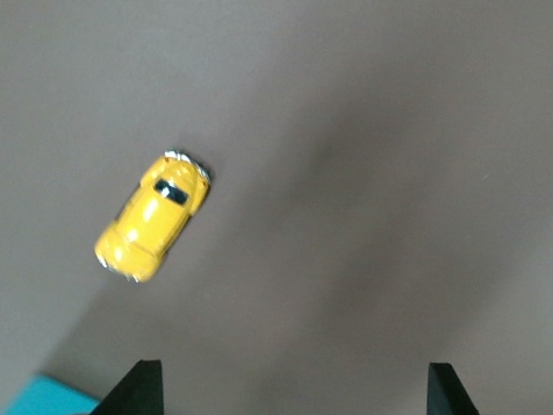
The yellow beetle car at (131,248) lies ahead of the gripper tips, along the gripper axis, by 179 mm.
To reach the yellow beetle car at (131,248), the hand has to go left.
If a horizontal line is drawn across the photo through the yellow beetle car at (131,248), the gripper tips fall below it.
